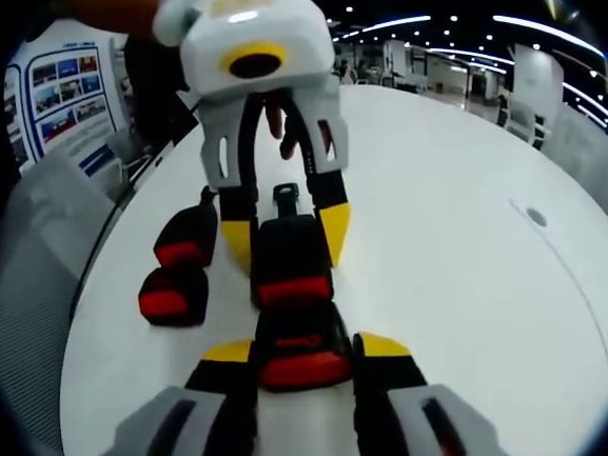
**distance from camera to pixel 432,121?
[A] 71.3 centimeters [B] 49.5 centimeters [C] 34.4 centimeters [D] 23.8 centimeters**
B

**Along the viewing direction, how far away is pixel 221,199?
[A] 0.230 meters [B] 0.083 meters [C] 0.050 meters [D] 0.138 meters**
D

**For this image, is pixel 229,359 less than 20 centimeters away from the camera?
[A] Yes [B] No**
A

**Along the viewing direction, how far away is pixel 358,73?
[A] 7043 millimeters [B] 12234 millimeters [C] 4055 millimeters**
C

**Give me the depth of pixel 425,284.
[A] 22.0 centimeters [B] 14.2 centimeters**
B

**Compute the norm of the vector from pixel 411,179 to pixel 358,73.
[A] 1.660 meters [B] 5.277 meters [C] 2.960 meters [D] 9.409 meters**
B

